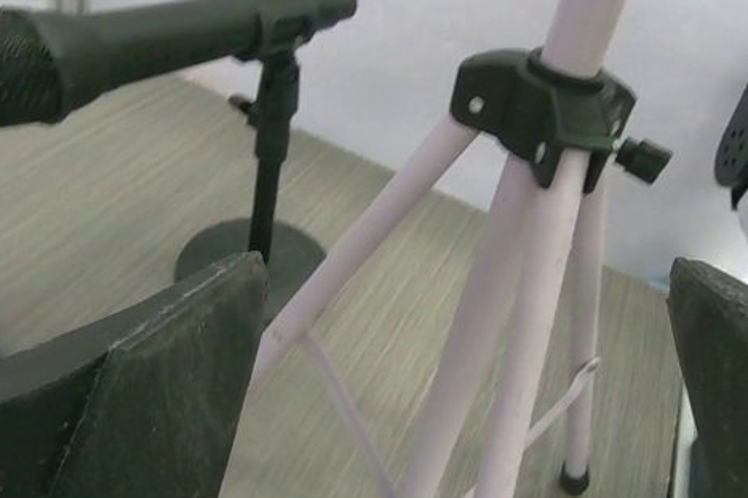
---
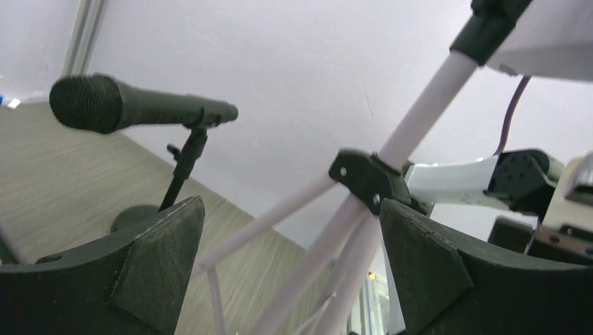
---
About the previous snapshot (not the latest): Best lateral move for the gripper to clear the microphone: right.
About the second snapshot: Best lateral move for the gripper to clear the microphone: right.
